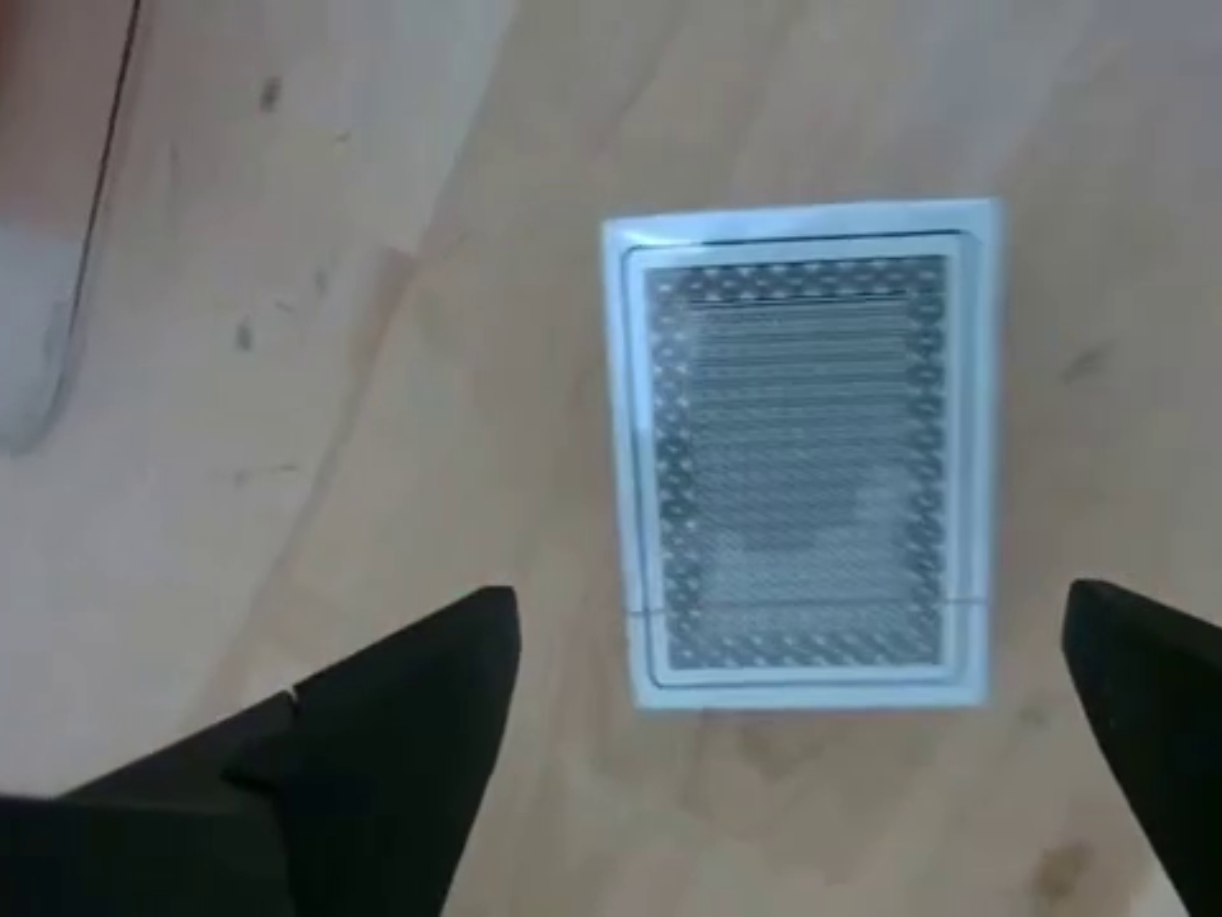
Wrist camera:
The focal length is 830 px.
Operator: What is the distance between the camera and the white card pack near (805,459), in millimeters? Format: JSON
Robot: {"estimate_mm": 149}
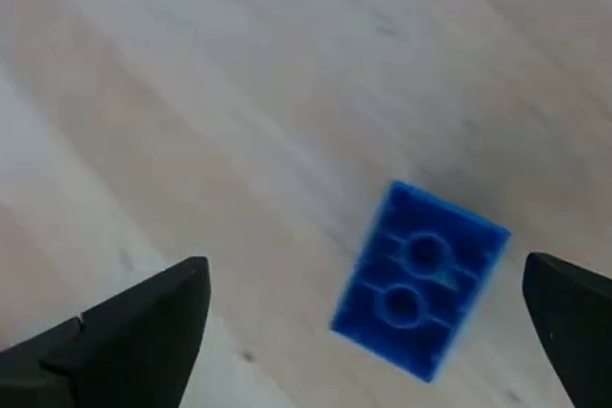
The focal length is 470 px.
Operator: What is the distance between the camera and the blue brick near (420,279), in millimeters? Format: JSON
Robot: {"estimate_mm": 127}
